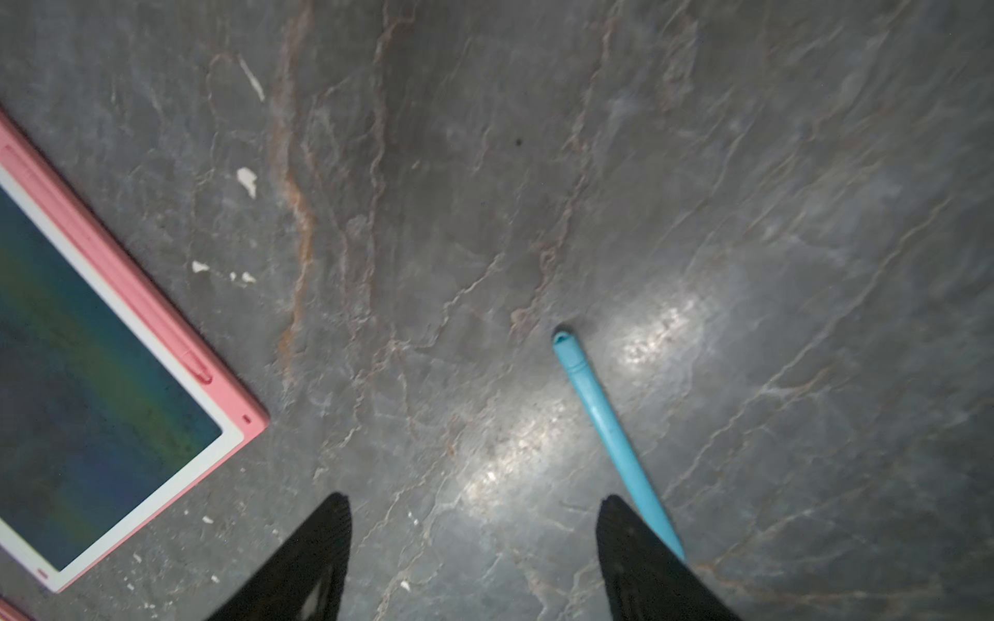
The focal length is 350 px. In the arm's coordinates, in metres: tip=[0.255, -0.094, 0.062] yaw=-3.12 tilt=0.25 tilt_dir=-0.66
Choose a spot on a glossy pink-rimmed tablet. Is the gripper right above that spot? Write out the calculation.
Glossy pink-rimmed tablet: pixel (126, 410)
Spot straight below the gripper: (510, 398)
Gap right in the picture ≈ -0.208 m
Gap up in the picture ≈ -0.030 m
Picture right, in the arm's axes = (cos(yaw), sin(yaw)) = (cos(-3.12), sin(-3.12)) = (-1.000, -0.022)
Picture up, in the arm's axes = (-sin(yaw), cos(yaw)) = (0.022, -1.000)
Move = gap right * picture right + gap up * picture up = -0.208 * (-1.000, -0.022) + (-0.030) * (0.022, -1.000) = (0.207, 0.035) m
Target = tip + move = (0.255, -0.094) + (0.207, 0.035) = (0.462, -0.059) m
Distance to move = sqrt(0.207^2 + 0.035^2) = 0.210 m
Lined up (within 0.02 m)? 0.210 >= 0.02, so no
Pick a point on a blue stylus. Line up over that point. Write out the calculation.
Blue stylus: pixel (567, 348)
Spot straight below the gripper: (510, 398)
Gap right in the picture ≈ 0.021 m
Gap up in the picture ≈ 0.026 m
Picture right, in the arm's axes = (cos(yaw), sin(yaw)) = (cos(-3.12), sin(-3.12)) = (-1.000, -0.022)
Picture up, in the arm's axes = (-sin(yaw), cos(yaw)) = (0.022, -1.000)
Move = gap right * picture right + gap up * picture up = 0.021 * (-1.000, -0.022) + 0.026 * (0.022, -1.000) = (-0.020, -0.026) m
Target = tip + move = (0.255, -0.094) + (-0.020, -0.026) = (0.235, -0.120) m
Distance to move = sqrt((-0.020)^2 + (-0.026)^2) = 0.033 m
Already lined up (within 0.02 m)? 0.033 >= 0.02, so no
